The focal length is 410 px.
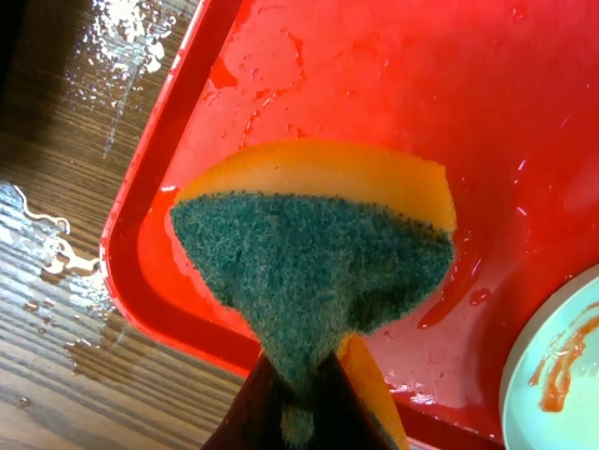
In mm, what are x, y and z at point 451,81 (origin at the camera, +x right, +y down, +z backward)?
(74, -70, -197)

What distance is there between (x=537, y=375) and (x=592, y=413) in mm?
52

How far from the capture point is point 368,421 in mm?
61

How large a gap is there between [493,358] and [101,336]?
0.229m

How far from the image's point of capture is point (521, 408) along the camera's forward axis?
251 millimetres

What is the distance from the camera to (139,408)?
241 mm

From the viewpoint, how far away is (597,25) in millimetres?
193

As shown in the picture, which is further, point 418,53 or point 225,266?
point 418,53

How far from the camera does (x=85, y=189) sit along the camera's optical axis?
0.203 meters

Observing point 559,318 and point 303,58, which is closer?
point 303,58

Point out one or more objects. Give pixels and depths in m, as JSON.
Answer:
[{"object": "sponge", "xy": [312, 270], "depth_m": 0.080}]

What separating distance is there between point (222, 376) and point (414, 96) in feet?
0.614

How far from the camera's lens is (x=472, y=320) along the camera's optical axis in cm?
23.5

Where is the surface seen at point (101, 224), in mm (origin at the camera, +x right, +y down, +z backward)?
(-102, 0, -209)

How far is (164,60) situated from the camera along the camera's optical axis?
189mm

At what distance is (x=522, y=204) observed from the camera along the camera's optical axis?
0.217 metres

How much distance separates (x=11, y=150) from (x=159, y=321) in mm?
111

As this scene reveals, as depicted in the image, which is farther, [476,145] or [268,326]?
[476,145]
